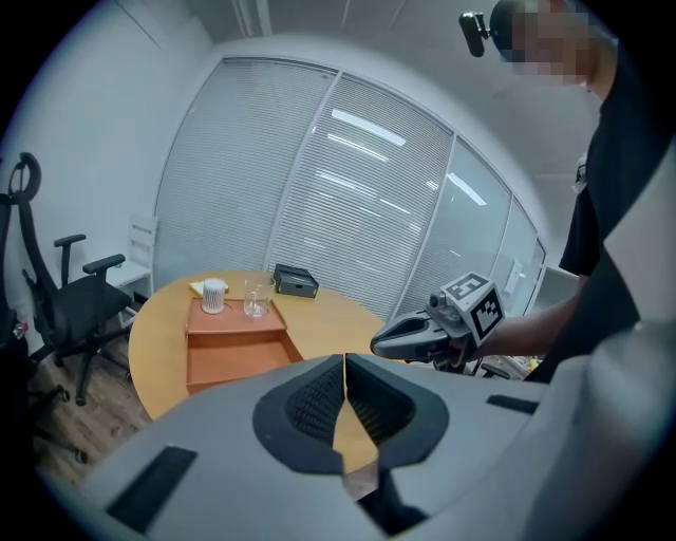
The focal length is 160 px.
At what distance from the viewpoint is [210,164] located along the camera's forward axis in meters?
0.802

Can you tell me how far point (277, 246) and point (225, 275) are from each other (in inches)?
16.74

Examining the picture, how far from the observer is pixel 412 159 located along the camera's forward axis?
1.002 m

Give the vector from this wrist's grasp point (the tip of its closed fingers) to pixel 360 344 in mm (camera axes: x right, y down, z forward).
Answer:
(66, 216, 445)

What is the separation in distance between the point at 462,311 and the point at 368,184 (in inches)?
42.41

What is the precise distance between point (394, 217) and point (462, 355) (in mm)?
1089

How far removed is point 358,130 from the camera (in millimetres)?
904

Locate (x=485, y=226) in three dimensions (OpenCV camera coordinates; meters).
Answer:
(1.451, -0.459, 1.240)

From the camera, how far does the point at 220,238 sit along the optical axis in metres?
0.951

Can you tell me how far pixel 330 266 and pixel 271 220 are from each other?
51.5 centimetres

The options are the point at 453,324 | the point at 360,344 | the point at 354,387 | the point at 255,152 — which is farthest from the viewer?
the point at 255,152

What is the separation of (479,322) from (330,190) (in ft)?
3.505

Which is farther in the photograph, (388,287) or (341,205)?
(388,287)

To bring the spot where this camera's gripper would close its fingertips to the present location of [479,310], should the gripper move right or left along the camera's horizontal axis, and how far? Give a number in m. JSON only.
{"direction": "right", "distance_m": 0.167}

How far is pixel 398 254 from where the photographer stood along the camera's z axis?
1181 mm

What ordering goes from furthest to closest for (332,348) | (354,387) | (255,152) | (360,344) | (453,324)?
(255,152) > (360,344) > (332,348) > (453,324) > (354,387)

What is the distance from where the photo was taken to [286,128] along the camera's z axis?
2.741 feet

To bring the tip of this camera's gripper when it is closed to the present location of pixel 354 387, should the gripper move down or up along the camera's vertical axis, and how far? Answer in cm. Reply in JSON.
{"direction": "down", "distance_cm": 2.1}

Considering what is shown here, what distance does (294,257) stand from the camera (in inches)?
42.49

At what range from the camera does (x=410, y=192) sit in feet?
3.507

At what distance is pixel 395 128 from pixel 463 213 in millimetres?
920

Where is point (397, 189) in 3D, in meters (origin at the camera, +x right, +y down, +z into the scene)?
(0.416, -0.605, 1.052)

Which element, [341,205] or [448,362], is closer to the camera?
[448,362]

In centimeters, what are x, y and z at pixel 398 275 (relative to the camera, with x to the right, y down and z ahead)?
(46.3, 2.4, 122.6)

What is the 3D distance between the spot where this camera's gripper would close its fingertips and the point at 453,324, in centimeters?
16.6

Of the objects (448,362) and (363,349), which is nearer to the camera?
(448,362)

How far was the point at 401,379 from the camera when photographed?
0.203ft
